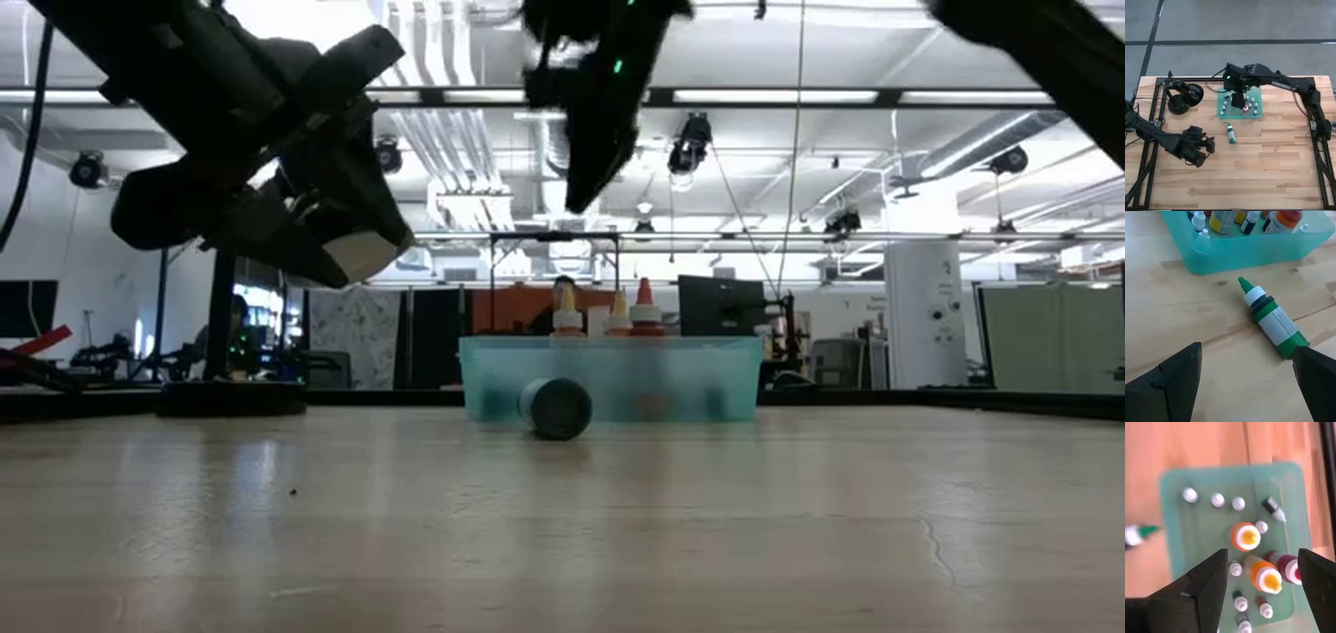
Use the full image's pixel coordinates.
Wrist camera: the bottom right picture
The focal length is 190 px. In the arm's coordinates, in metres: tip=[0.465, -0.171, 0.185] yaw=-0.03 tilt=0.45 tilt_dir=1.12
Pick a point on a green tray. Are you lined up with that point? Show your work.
Green tray: at (1289, 492)
Spot straight below the gripper: (1242, 549)
Offset right in the image ≈ 0.093 m
Offset up in the image ≈ 0.087 m
Image right, in the arm's axes = (cos(yaw), sin(yaw)) = (cos(-0.03), sin(-0.03)) = (1.000, -0.030)
Image up, in the arm's axes = (-sin(yaw), cos(yaw)) = (0.030, 1.000)
Move = offset right × image right + offset up × image up = 0.093 × (1.000, -0.030) + 0.087 × (0.030, 1.000) = (0.096, 0.084) m
New position = tip + move = (0.465, -0.171) + (0.096, 0.084) = (0.561, -0.087) m
Length of the move = √(0.096² + 0.084²) = 0.128 m
Lined up (within 0.02 m)? 0.128 ≥ 0.02, so no
